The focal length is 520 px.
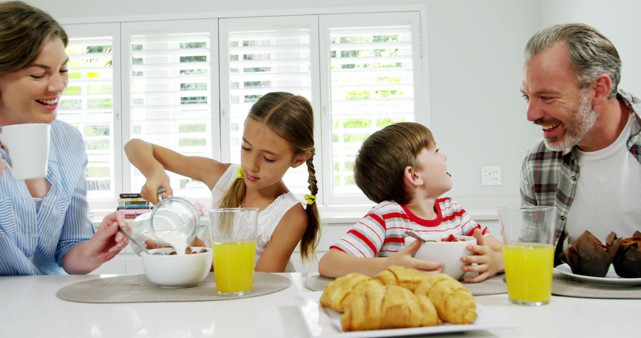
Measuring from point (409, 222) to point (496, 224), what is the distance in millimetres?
1584

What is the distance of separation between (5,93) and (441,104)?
2.35 metres

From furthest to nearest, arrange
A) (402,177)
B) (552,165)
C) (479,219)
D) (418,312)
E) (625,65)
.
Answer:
1. (479,219)
2. (625,65)
3. (552,165)
4. (402,177)
5. (418,312)

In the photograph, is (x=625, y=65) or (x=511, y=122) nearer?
(x=625, y=65)

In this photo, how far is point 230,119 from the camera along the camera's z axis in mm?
3117

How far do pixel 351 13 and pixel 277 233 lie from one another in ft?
6.33

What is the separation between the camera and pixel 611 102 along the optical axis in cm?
168

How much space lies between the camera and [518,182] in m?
3.04

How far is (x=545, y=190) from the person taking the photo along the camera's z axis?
1.74 metres

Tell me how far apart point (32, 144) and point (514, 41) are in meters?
2.81

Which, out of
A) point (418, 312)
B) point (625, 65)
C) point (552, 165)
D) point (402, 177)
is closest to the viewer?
point (418, 312)

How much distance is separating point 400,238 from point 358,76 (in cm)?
197

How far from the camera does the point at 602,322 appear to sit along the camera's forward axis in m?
0.71

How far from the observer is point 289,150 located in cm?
160

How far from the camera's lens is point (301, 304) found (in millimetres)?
776

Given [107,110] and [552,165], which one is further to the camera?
[107,110]

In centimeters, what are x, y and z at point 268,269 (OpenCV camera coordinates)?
(-15, 29, 147)

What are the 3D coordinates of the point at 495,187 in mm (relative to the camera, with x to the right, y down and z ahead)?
(1035, 107, 3051)

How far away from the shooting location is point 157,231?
1026mm

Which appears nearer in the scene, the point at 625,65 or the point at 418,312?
the point at 418,312

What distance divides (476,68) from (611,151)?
1.53m

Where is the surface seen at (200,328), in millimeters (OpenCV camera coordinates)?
(-169, 225, 726)

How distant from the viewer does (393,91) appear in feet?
10.2
